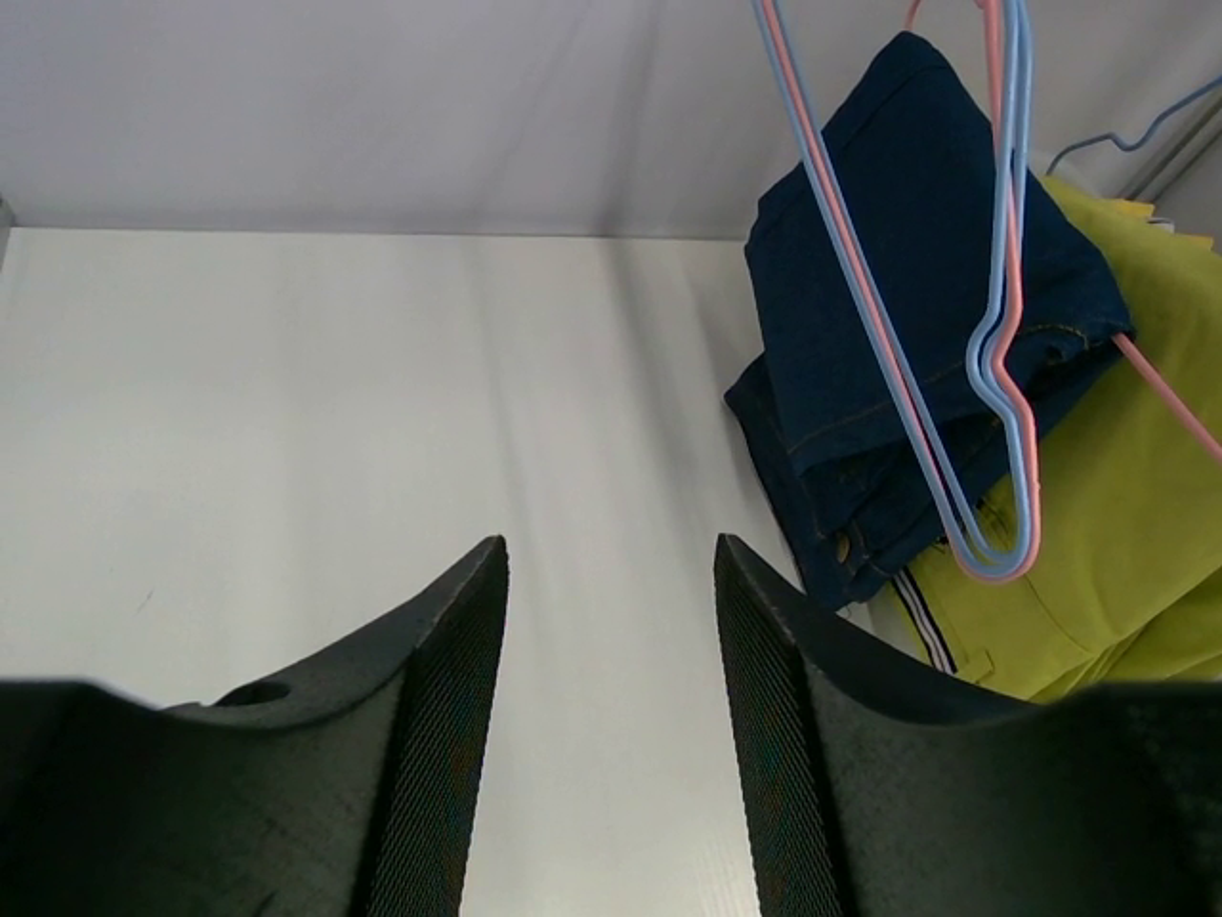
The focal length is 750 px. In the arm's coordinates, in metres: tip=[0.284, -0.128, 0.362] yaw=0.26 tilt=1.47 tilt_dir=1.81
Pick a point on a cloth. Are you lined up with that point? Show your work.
Cloth: at (909, 142)
Going straight down, the gripper lands at: (506, 822)
Gap right in the picture ≈ 0.185 m
Gap up in the picture ≈ 0.311 m
Picture right, in the arm's axes = (cos(yaw), sin(yaw)) = (cos(0.26), sin(0.26)) = (0.966, 0.257)
Picture up, in the arm's axes = (-sin(yaw), cos(yaw)) = (-0.257, 0.966)
Move = gap right × picture right + gap up × picture up = 0.185 × (0.966, 0.257) + 0.311 × (-0.257, 0.966) = (0.099, 0.348) m
Target = tip + move = (0.284, -0.128) + (0.099, 0.348) = (0.383, 0.220) m
Distance to move = √(0.099² + 0.348²) = 0.362 m
Lined up (within 0.02 m)? 0.362 ≥ 0.02, so no
